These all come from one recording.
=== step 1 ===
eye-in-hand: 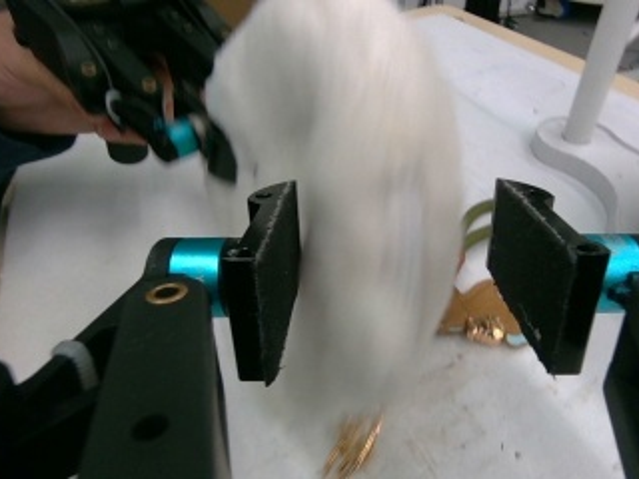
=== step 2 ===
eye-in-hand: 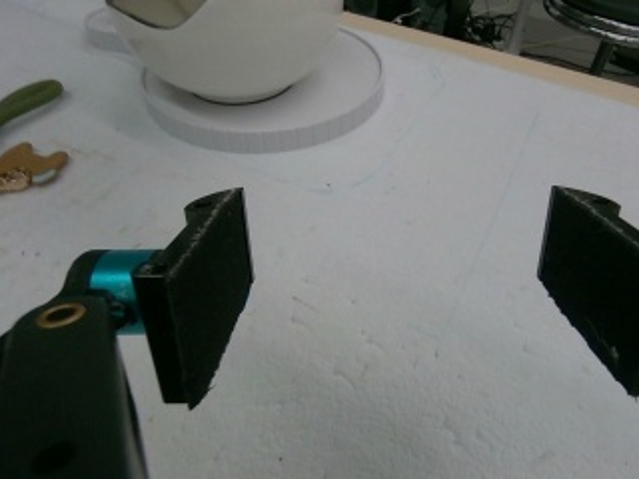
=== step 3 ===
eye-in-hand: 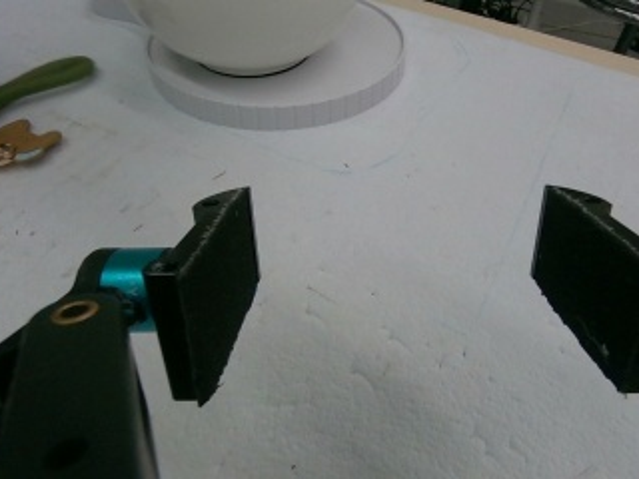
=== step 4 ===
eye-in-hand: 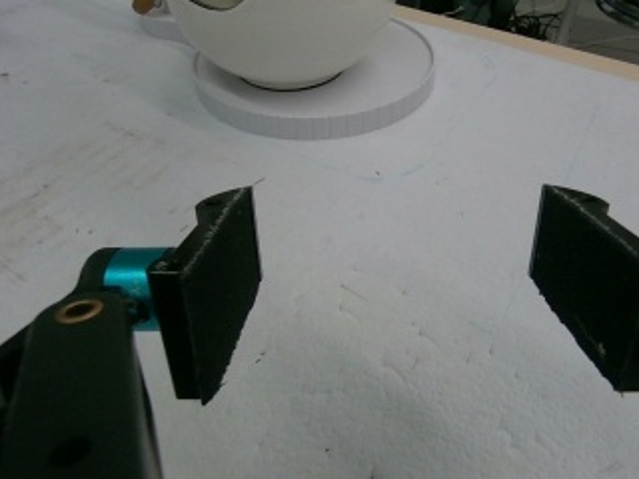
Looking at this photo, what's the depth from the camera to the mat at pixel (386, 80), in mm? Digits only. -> 275
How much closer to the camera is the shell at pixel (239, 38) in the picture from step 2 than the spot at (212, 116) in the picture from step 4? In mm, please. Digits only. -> 57
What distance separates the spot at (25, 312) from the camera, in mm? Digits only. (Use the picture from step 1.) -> 254
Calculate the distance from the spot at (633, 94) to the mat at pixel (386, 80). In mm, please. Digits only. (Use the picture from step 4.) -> 171
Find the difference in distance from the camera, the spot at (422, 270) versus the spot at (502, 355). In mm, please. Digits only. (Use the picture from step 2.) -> 31
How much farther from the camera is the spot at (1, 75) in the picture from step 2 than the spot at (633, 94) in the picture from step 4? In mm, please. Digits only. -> 58
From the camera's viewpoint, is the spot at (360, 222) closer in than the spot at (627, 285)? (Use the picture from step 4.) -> No
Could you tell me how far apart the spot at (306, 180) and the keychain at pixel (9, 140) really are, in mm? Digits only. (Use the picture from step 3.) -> 153
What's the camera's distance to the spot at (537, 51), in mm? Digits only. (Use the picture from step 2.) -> 1756
